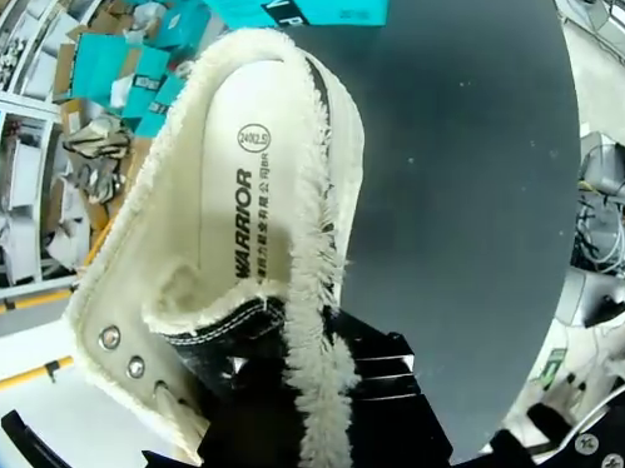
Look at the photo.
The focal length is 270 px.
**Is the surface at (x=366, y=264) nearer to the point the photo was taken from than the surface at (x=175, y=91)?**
yes

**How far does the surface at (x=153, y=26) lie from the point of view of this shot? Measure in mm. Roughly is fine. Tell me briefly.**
1071 millimeters, roughly.

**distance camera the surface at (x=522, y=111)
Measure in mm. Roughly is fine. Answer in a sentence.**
It's roughly 272 millimeters from the lens.

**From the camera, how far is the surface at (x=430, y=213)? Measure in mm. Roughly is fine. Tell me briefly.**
Estimated at 326 millimeters.

